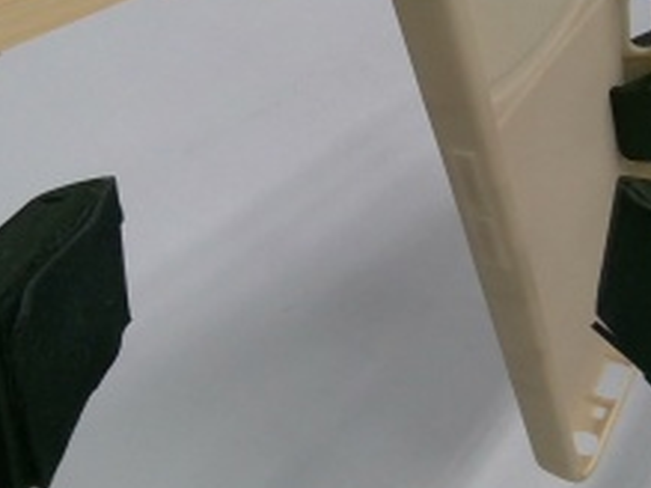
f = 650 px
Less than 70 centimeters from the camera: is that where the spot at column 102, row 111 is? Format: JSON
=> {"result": true}
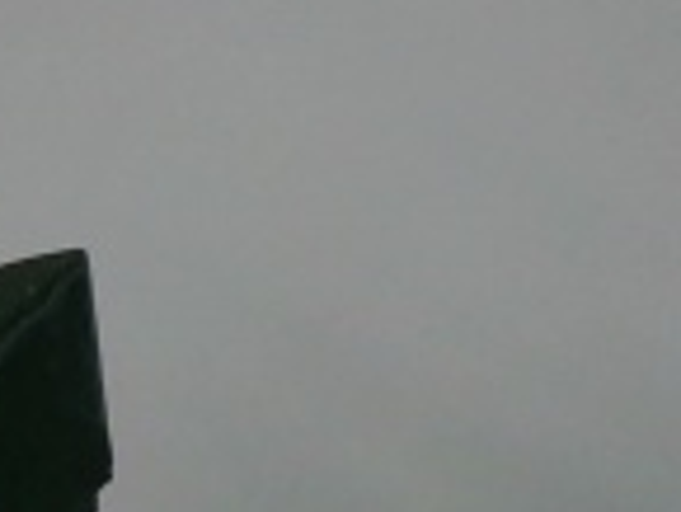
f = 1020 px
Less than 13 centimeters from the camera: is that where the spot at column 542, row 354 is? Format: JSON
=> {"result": false}
